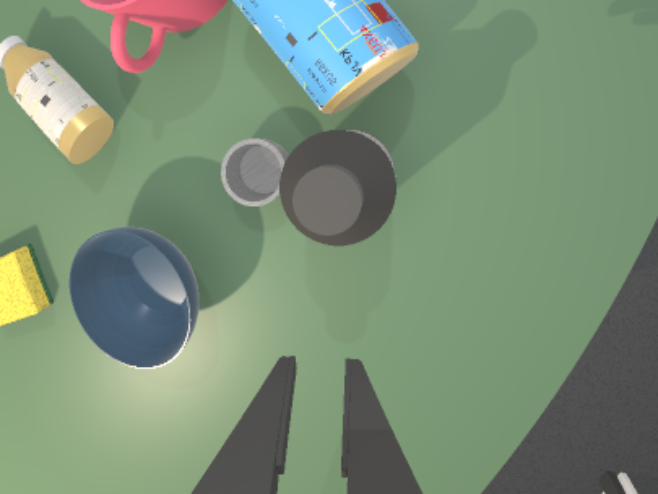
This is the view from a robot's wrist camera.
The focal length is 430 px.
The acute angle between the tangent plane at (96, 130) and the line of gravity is 1°.
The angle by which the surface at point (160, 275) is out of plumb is 90°.
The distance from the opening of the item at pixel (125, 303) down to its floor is 5.2 cm.
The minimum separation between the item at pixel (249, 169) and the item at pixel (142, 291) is 5.6 cm.
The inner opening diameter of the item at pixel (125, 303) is 10.8 cm.
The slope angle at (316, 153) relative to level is 56°.
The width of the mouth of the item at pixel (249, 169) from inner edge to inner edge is 4.0 cm.
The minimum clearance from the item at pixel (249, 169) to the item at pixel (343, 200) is 1.0 cm.
